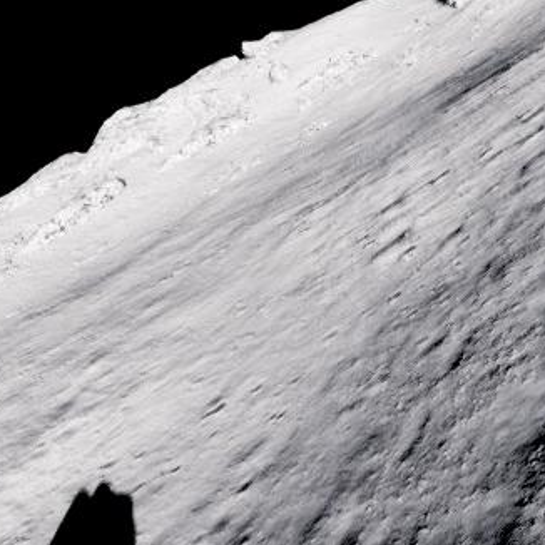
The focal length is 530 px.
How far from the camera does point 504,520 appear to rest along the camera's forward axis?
23.3 ft

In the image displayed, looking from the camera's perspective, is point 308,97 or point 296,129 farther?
point 308,97

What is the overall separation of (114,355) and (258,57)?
59632 mm

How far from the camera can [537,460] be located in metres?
7.32

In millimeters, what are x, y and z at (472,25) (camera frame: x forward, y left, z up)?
(49460, -20384, 25234)

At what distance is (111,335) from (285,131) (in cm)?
3386

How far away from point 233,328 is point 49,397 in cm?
1014

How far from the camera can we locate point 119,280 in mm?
38948

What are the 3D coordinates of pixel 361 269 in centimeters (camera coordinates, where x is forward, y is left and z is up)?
(1766, -304, 16)

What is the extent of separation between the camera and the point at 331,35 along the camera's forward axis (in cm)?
6958

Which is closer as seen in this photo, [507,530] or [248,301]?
[507,530]

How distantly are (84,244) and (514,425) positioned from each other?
51.5 meters

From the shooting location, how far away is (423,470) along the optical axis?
9.04m

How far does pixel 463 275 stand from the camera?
1281 cm

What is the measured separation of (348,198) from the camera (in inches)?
971

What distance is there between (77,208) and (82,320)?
93.1ft

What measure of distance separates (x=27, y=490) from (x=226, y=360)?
7753 mm

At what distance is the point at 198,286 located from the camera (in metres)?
27.6

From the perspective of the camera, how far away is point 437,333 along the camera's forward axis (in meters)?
11.8

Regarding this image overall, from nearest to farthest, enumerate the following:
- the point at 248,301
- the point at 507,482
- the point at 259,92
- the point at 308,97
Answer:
the point at 507,482
the point at 248,301
the point at 308,97
the point at 259,92

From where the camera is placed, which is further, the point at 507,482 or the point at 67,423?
the point at 67,423

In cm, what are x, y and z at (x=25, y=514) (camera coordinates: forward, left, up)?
(1926, 742, -727)

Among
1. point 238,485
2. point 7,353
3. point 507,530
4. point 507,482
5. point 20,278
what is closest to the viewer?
point 507,530
